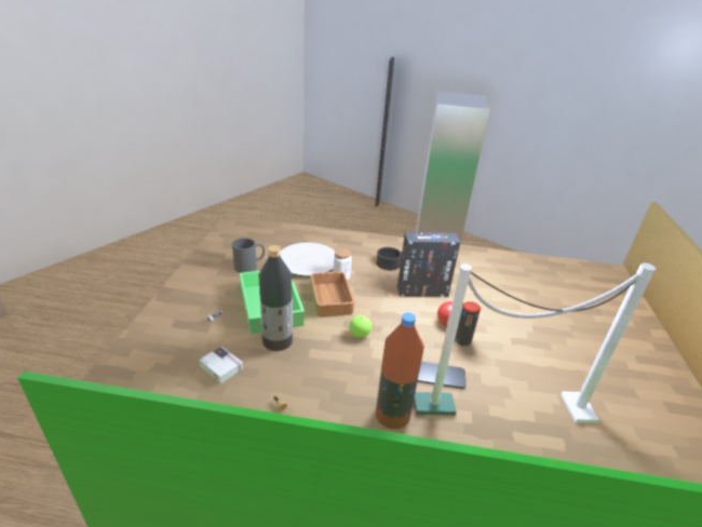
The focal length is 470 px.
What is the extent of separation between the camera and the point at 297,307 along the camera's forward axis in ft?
4.756

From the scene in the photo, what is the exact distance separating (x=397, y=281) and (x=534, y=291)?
49.2 centimetres

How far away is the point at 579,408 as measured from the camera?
46.61 inches

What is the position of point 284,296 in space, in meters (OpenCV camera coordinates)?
(-0.175, 0.087, 1.226)

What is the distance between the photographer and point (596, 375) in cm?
112.0

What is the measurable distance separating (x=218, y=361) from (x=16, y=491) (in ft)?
4.360

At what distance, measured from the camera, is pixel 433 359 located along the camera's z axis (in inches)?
52.31

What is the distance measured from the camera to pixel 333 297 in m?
1.545

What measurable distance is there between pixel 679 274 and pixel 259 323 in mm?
1317

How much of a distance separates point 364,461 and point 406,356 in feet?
0.765

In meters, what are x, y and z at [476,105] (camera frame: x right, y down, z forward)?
(0.626, -0.786, 2.349)

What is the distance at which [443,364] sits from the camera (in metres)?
1.092

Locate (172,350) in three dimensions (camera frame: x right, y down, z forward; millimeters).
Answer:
(-497, 242, 1295)

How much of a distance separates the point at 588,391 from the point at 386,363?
534 millimetres

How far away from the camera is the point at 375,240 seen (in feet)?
6.224

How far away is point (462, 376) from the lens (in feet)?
4.153

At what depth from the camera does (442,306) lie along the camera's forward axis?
4.711 feet

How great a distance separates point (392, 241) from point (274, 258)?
80.2cm
